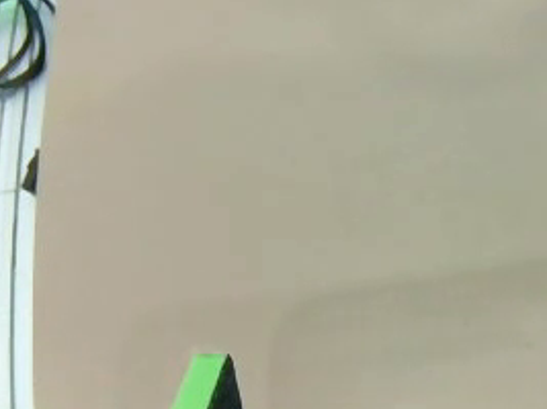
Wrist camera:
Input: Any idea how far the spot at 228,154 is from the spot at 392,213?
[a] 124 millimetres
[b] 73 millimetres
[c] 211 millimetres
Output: [a]
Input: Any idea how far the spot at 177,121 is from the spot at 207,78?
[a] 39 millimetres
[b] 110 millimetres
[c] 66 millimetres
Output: [a]
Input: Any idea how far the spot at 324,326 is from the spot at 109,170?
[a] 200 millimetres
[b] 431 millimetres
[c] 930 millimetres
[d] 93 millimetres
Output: [a]
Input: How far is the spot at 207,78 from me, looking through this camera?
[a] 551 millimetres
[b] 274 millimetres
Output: [a]
